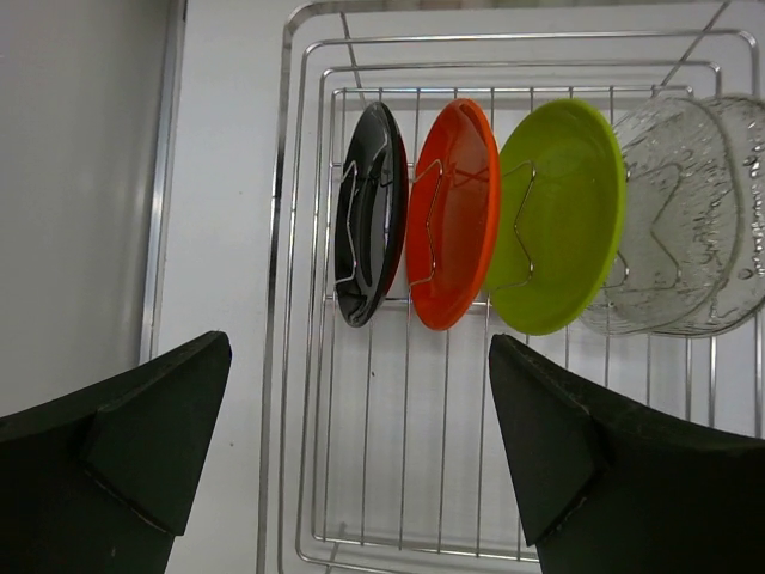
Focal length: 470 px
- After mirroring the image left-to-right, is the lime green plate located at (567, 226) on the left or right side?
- left
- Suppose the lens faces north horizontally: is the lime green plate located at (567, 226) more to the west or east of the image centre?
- east
